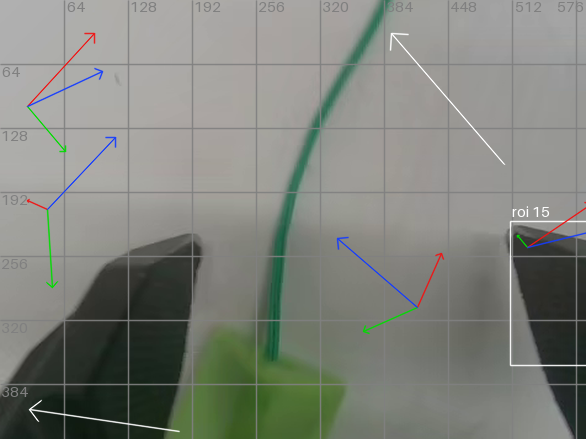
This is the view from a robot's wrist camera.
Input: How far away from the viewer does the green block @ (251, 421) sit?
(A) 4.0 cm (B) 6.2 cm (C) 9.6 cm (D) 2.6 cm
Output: C
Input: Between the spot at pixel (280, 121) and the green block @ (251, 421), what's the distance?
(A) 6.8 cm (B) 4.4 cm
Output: A
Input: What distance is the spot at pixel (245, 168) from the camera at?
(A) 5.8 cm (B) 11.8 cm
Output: B
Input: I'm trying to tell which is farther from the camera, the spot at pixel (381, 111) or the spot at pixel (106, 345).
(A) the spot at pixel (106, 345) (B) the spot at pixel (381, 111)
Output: B
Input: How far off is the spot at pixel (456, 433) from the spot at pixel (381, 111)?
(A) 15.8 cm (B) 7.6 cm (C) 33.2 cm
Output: B
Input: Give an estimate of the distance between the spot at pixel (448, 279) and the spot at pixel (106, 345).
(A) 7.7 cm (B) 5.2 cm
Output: A
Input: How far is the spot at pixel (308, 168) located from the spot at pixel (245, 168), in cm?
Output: 1.5 cm
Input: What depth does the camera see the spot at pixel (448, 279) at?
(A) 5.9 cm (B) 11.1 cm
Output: B
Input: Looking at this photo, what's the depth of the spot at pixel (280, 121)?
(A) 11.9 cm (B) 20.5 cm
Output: A
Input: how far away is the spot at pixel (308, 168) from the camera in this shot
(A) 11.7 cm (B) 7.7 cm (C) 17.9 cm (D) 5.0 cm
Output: A
